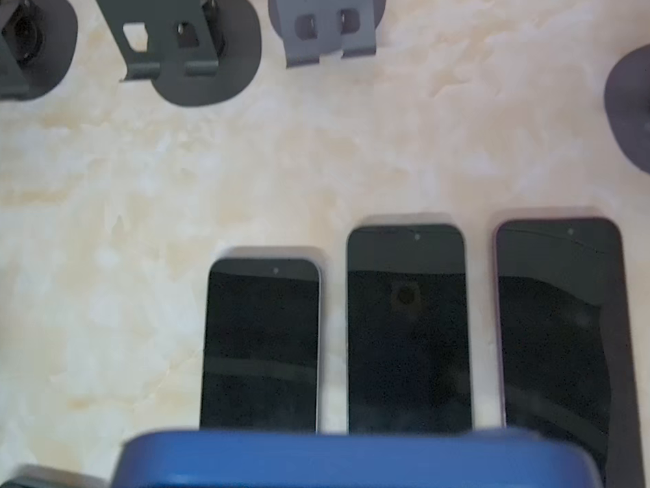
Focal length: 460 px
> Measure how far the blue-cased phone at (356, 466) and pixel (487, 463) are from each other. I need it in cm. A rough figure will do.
2
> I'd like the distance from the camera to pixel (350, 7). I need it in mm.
274
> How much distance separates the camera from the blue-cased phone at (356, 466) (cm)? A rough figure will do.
6
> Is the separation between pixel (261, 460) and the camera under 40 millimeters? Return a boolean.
false
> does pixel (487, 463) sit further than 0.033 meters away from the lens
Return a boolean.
true
